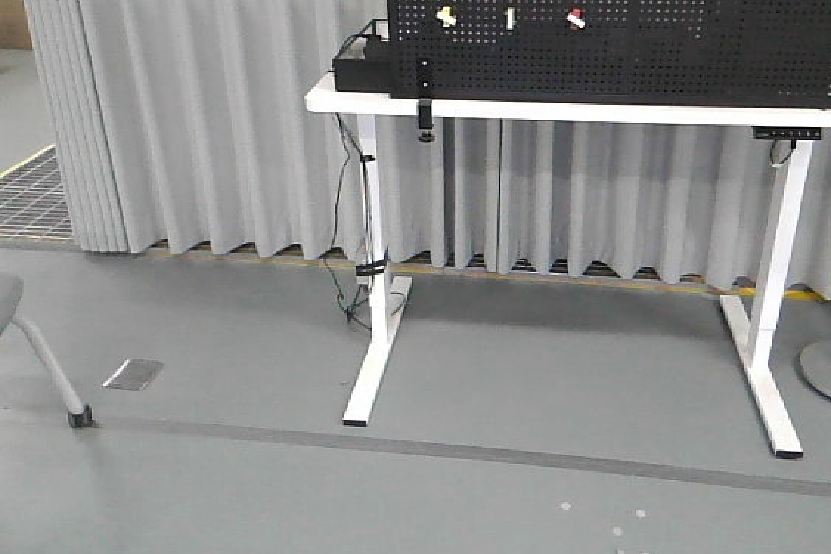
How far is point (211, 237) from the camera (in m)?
2.612
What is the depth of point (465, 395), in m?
1.944
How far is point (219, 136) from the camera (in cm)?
242.5
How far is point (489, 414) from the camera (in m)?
1.919
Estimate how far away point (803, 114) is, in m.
1.433
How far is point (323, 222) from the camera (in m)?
2.459
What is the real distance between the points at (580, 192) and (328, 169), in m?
0.837
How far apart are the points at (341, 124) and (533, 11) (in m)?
1.013
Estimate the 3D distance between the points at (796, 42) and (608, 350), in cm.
103.1
